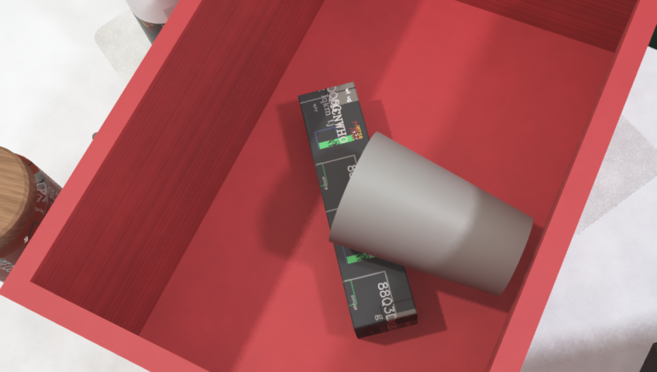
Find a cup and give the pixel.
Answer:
(428, 219)

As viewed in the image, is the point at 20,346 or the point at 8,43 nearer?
the point at 20,346

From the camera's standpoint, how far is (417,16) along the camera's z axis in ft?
2.104

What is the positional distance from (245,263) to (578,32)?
0.313 meters

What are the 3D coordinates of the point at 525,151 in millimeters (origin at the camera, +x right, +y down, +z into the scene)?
(149, -26, 587)

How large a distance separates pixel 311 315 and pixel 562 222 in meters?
0.224

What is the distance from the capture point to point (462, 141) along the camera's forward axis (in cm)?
59.6

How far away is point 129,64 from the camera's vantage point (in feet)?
2.161

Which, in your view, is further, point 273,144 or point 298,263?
point 273,144

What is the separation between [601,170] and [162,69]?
1.079ft

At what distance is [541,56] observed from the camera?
61.5 cm

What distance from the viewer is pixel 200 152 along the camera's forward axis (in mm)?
545

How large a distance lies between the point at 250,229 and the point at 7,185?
18.1 centimetres

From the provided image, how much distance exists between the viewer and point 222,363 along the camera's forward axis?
553mm

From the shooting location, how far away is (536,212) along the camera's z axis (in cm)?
56.8

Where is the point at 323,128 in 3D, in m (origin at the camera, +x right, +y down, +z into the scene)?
(-0.004, -0.042, 0.573)

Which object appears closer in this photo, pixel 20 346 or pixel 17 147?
pixel 20 346

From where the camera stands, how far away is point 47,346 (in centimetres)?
57.6
